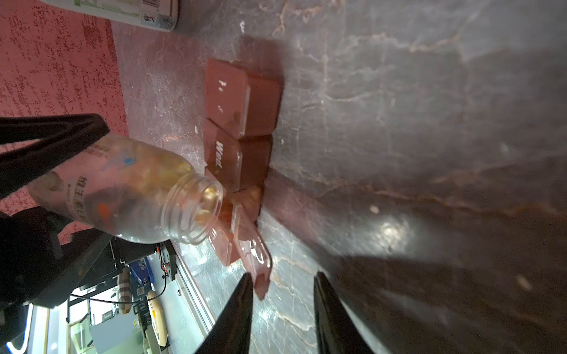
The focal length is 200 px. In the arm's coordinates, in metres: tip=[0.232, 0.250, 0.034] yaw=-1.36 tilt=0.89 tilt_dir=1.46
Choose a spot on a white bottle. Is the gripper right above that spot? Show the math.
White bottle: at (150, 14)
Going straight down, the gripper lands at: (307, 265)
Error right in the image: about -0.144 m
Error up in the image: about 0.152 m
Image right, in the arm's axes = (cos(yaw), sin(yaw)) = (cos(-1.36), sin(-1.36)) = (0.209, -0.978)
Image up, in the arm's axes = (-sin(yaw), cos(yaw)) = (0.978, 0.209)
Move = error right * image right + error up * image up = -0.144 * (0.209, -0.978) + 0.152 * (0.978, 0.209) = (0.119, 0.173) m
New position = tip + move = (0.232, 0.250) + (0.119, 0.173) = (0.351, 0.423) m
Length of the move = sqrt(0.119^2 + 0.173^2) = 0.210 m
Lined up (within 0.02 m)? 0.210 >= 0.02, so no
